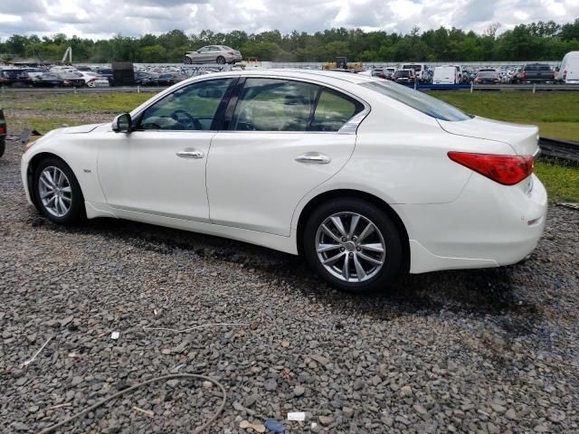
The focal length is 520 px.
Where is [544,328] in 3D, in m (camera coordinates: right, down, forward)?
(1.71, 0.75, 3.46)

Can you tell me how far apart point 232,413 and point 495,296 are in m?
2.31

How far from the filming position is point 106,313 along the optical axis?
3500 mm

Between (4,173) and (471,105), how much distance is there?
2835 cm

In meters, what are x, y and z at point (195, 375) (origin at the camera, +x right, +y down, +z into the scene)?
(-0.52, 0.88, 2.86)

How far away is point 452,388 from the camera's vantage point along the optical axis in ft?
9.18

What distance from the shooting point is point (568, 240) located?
5188 millimetres

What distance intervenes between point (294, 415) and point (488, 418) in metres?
0.97

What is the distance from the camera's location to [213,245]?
193 inches

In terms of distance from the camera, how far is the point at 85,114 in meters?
19.2

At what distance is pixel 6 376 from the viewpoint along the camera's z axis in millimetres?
2828

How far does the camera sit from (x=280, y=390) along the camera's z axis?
2.77 meters

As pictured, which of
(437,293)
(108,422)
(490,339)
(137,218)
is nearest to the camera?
(108,422)

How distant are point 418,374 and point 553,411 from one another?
686 mm

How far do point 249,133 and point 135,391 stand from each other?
218cm

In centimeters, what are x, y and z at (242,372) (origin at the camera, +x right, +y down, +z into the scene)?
(-26, 88, 291)

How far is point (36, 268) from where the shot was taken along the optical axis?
13.8 feet

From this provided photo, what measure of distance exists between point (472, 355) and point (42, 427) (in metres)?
2.39

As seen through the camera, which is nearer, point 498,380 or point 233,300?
point 498,380

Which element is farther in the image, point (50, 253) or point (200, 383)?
point (50, 253)

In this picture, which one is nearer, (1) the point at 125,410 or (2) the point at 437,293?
(1) the point at 125,410

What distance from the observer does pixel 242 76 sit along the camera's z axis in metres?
4.36

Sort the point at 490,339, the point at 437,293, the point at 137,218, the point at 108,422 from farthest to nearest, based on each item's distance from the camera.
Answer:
the point at 137,218, the point at 437,293, the point at 490,339, the point at 108,422
